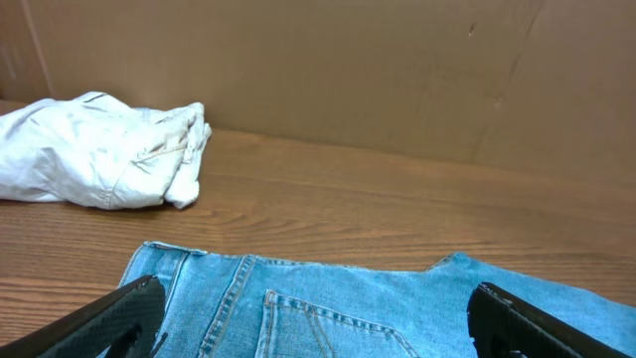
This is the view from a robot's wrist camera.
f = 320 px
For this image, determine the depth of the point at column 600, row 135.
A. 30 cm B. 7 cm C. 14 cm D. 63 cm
D.
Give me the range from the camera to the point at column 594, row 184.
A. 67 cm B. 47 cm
A.
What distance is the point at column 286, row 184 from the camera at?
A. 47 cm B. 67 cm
A.
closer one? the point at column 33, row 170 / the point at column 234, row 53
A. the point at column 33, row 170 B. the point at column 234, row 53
A.
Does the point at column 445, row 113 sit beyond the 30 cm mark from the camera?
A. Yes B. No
A.
